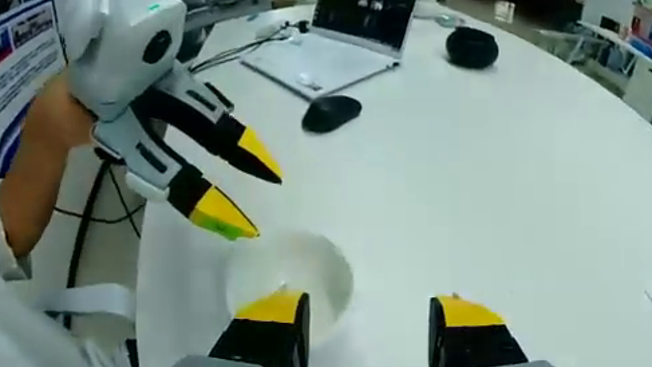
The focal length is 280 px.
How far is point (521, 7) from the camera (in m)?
4.273
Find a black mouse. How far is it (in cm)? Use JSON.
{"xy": [332, 114], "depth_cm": 42.6}
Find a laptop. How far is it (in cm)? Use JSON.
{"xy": [348, 22], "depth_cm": 67.5}
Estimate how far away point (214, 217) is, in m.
0.154
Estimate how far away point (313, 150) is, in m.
0.401
